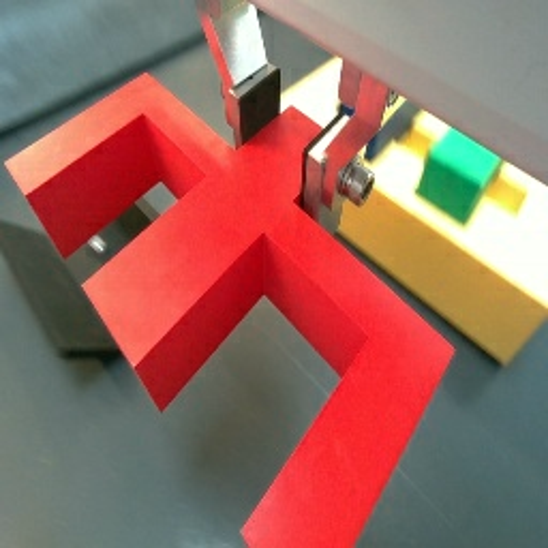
Which has the lower depth value, the spot at pixel 16,69 or the spot at pixel 251,230? Reply in plain English.

The spot at pixel 251,230, I think.

what depth is the spot at pixel 476,364 at
Reply in plain English.

I'd estimate 0.235 meters.

If I'm looking through this camera, how far away is the spot at pixel 360,264? Reply in plain English.

Looks like 0.120 meters.

What's the depth of the spot at pixel 78,157 in this frame? Reply in plain English.

Looks like 0.144 meters.

Kindly provide the distance between the spot at pixel 476,364 and the spot at pixel 311,390. Reply in plain English.

Straight line: 0.120 meters.

0.9 meters — is the spot at pixel 95,28 closer than that to the camera?

Yes

Estimate the real-world distance between the spot at pixel 95,28 and the spot at pixel 78,157. Reply in plain English.

About 0.345 meters.

